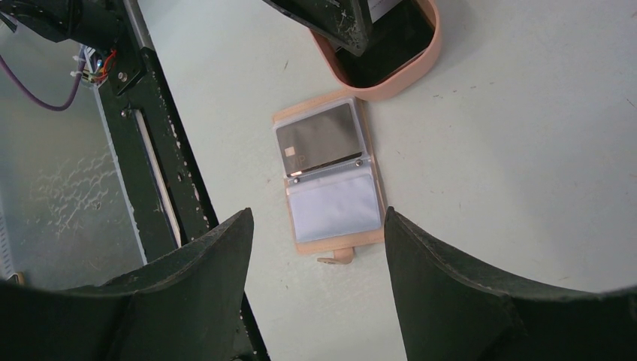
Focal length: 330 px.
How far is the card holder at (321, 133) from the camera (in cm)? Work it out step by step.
Real size ≈ 17.3 cm
Opposite edges: (316, 98), (345, 263)
Size in pixels = √((345 − 316)² + (263 − 98)²) = 168 px
Depth = focal length × real size / size in pixels = 330 × 17.3 / 168 = 34.0 cm
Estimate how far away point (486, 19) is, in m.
0.284
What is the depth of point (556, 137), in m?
0.255
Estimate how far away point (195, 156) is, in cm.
42.2
